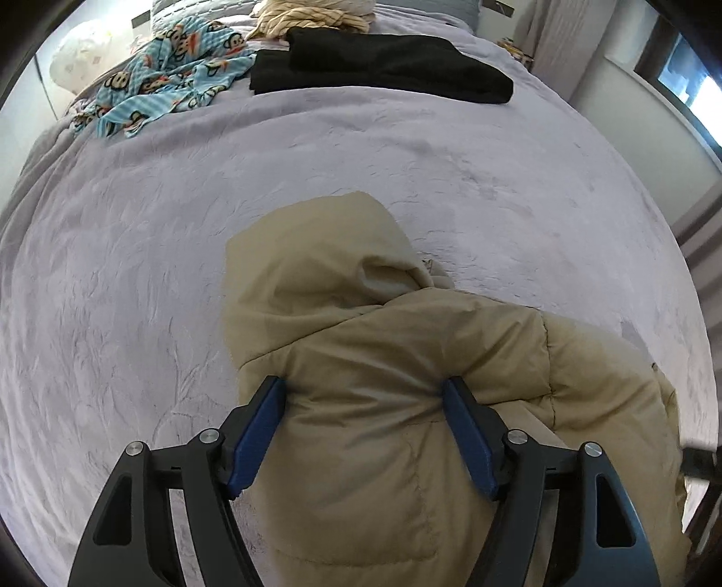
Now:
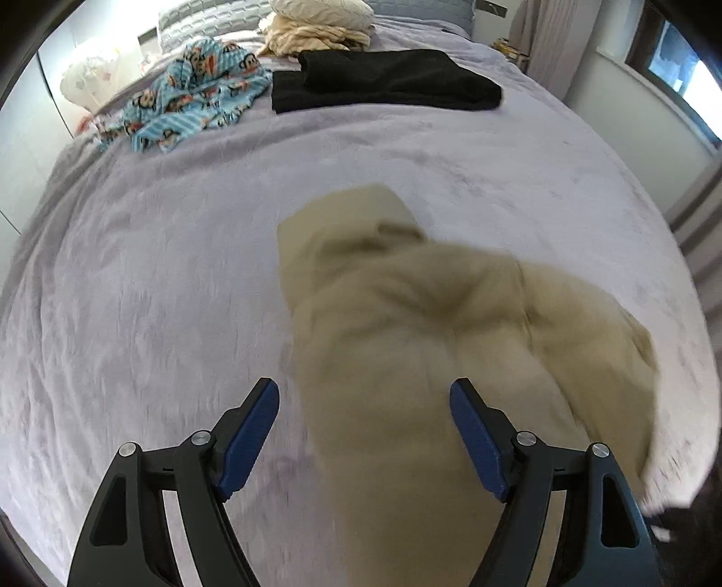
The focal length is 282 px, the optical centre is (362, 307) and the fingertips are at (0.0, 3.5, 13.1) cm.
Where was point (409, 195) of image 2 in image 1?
[404, 190]
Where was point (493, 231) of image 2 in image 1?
[507, 244]
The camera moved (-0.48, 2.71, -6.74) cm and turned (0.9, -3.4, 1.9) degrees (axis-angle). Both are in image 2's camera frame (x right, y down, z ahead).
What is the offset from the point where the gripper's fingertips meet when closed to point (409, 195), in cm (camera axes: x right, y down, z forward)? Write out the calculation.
In image 1: (404, 190)
Lens distortion: small
Corrected for the turn = (404, 190) rotated by (-0.9, 3.4, -1.9) degrees = (417, 192)
Disparity in x = 417 - 409 = 8 px, too small to triangulate
Depth: about 31.6 cm
Right of the camera: about 5.7 cm
Down from the camera: about -13.4 cm
Offset = (right, down, depth) - fingertips = (5.7, -13.4, 31.6) - (0.0, 3.5, 13.1) = (5.7, -16.9, 18.5) cm
Between the fingers? no
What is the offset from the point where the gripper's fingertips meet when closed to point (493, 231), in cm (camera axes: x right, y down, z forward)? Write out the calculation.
In image 1: (507, 244)
Lens distortion: large, but it has little effect on this depth
Corrected for the turn = (507, 244) rotated by (-0.9, 3.4, -1.9) degrees = (526, 241)
Disparity in x = 526 - 493 = 33 px
Pixels from centre = 526 - 362 = 164 px
Depth = (focal length * move right - pixels from centre * move ahead) / disparity = (282 * (-0.48) - 164 * (-6.74)) / 33 = (-135.36 - (-1105.36)) / 33 = 970 / 33 = 29.4 cm
Right of the camera: about 15.3 cm
Down from the camera: about -8.8 cm
Offset = (right, down, depth) - fingertips = (15.3, -8.8, 29.4) - (0.0, 3.5, 13.1) = (15.3, -12.3, 16.3) cm
Between the fingers? no
